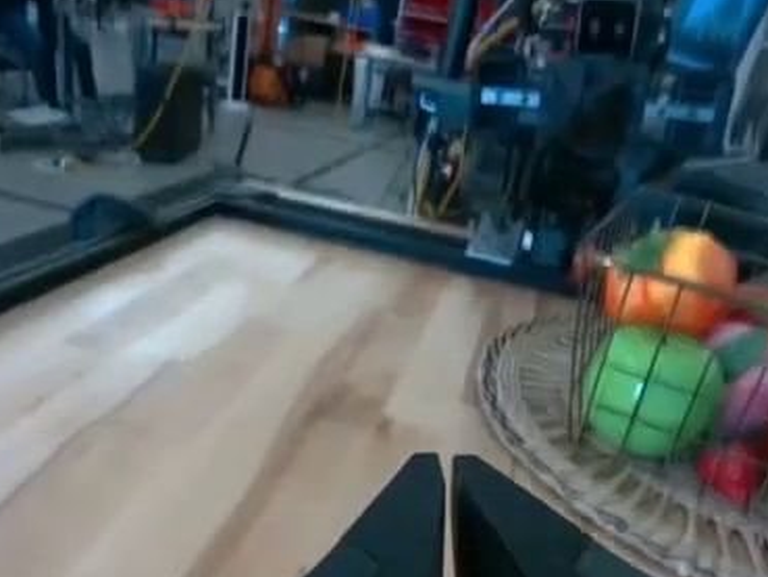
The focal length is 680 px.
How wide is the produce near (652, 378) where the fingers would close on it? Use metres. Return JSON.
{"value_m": 0.076}

